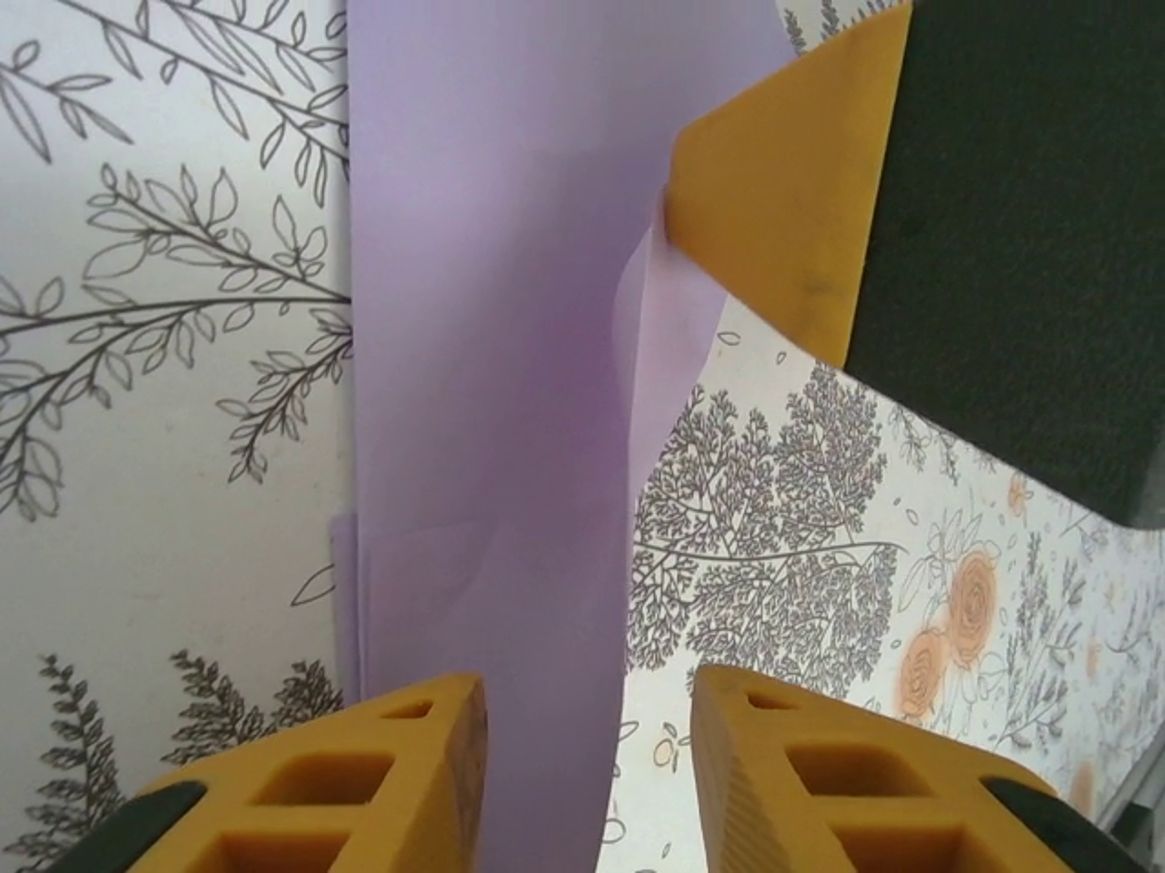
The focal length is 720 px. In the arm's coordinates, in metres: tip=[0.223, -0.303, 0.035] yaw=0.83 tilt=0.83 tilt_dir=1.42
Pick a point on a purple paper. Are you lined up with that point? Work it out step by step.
Purple paper: pixel (516, 122)
Going straight down, the gripper lands at: (487, 660)
Error right in the image ~ 0.005 m
Error up in the image ~ 0.083 m
Image right, in the arm's axes = (cos(yaw), sin(yaw)) = (cos(0.83), sin(0.83)) = (0.675, 0.738)
Image up, in the arm's axes = (-sin(yaw), cos(yaw)) = (-0.738, 0.675)
Move = error right * image right + error up * image up = 0.005 * (0.675, 0.738) + 0.083 * (-0.738, 0.675) = (-0.058, 0.060) m
New position = tip + move = (0.223, -0.303) + (-0.058, 0.060) = (0.165, -0.243) m
Length of the move = sqrt((-0.058)**2 + 0.060**2) = 0.083 m
Lined up (within 0.02 m)? 0.083 >= 0.02, so no
